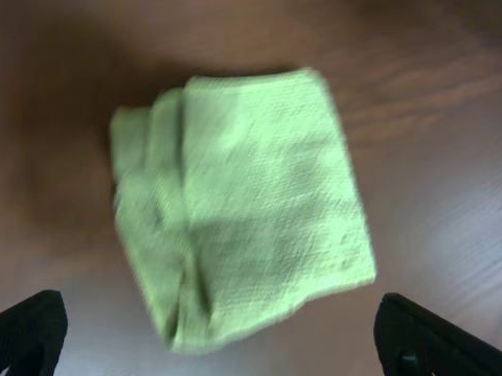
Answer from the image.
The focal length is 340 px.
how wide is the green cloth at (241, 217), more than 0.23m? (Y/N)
N.
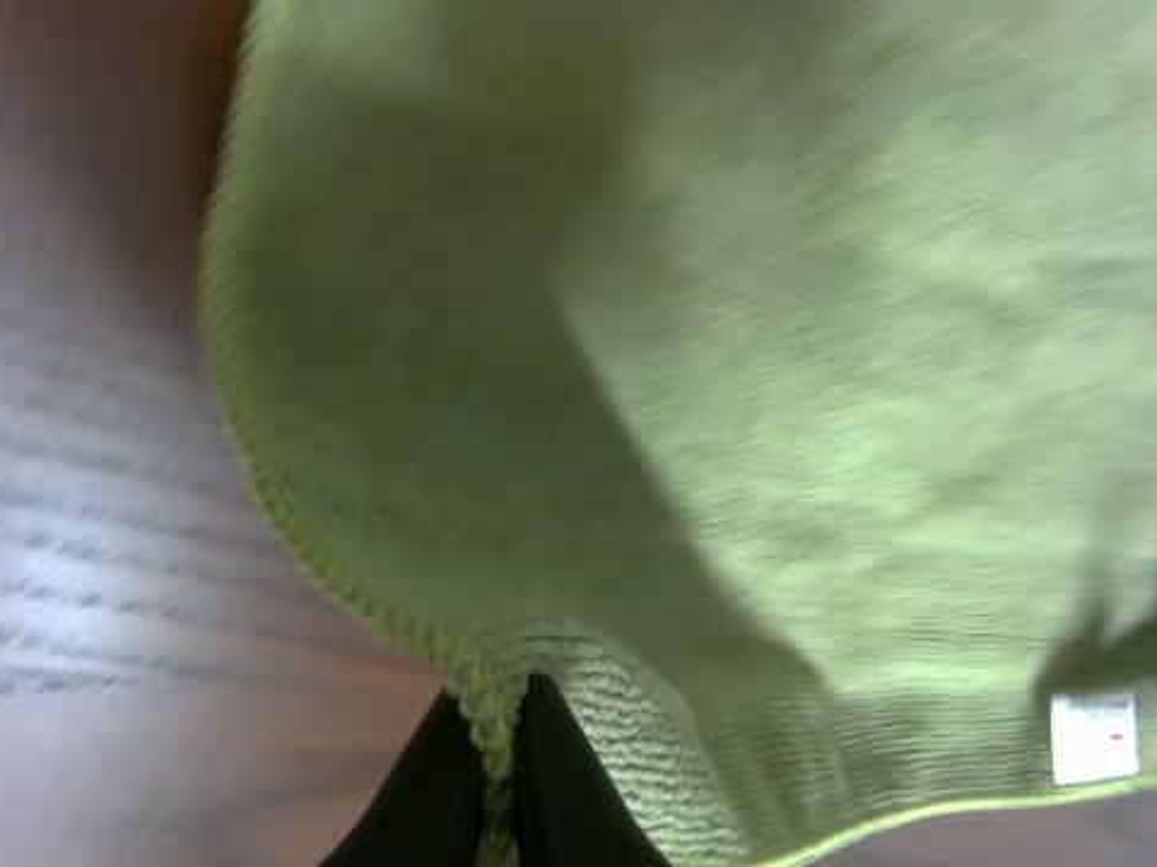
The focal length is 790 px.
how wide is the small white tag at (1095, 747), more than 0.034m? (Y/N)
N.
